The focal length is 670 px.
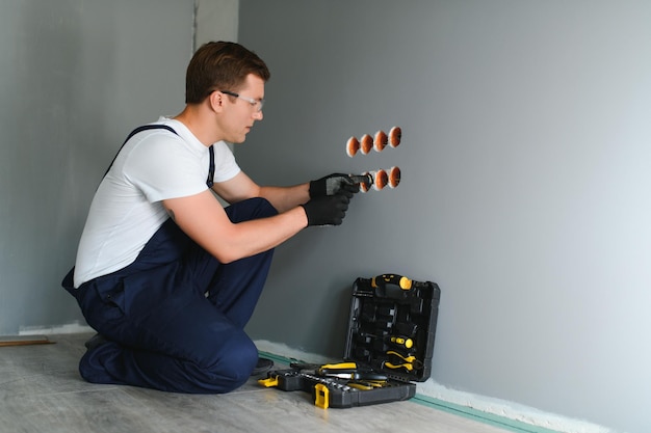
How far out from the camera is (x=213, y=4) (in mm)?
3527

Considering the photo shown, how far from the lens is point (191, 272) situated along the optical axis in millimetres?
2340

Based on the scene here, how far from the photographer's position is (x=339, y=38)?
2.74 metres

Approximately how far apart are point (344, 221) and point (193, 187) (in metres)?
0.78

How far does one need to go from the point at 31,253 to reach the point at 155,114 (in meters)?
0.93

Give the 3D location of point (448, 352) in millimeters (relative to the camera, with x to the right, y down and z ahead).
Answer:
(412, 456, 2240)

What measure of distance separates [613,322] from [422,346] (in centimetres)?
65

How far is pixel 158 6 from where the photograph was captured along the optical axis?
349 centimetres

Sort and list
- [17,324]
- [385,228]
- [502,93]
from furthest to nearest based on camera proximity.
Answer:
1. [17,324]
2. [385,228]
3. [502,93]

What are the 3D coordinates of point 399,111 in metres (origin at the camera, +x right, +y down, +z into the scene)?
(0.27, -0.39, 2.46)

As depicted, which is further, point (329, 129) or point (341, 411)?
point (329, 129)

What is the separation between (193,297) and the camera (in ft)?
7.35

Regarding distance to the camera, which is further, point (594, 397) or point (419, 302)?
point (419, 302)

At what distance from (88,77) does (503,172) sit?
2138 millimetres

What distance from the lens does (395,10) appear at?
8.21 ft

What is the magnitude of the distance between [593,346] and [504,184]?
0.55m

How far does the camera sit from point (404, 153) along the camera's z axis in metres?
2.44

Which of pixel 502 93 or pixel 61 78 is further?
pixel 61 78

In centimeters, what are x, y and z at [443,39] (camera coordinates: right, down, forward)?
(41, -61, 232)

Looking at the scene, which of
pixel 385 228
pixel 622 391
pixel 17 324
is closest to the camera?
pixel 622 391

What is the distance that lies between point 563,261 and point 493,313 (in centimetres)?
29

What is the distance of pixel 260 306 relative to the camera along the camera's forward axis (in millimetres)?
3061

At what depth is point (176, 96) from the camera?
3570 mm
